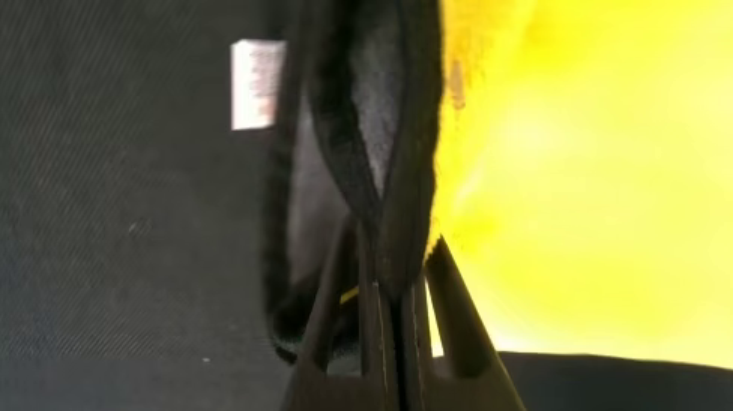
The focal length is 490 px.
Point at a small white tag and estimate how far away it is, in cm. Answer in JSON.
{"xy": [259, 83], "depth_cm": 16.2}
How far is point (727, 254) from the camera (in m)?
0.17
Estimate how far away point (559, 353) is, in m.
0.20
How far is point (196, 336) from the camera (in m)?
0.22
